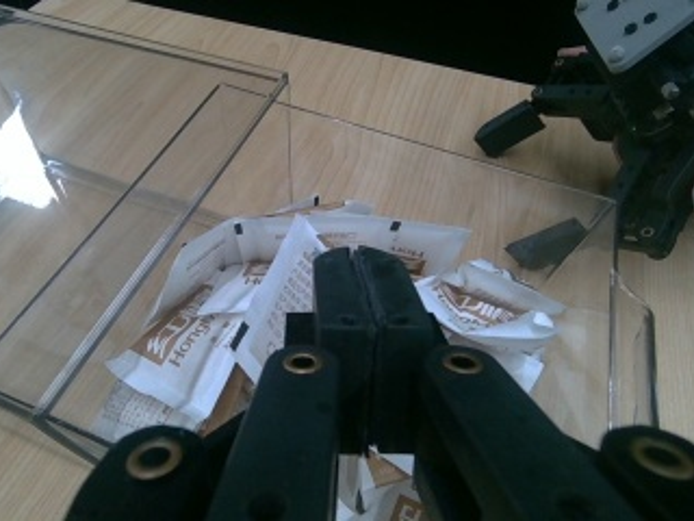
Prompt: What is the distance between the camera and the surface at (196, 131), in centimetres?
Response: Roughly 17.7 cm from the viewpoint.

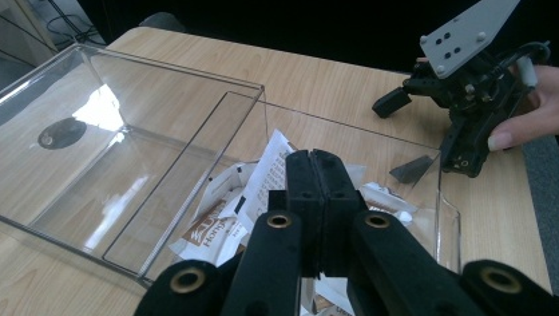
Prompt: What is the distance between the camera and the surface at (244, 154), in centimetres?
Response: Roughly 24.9 cm from the viewpoint.

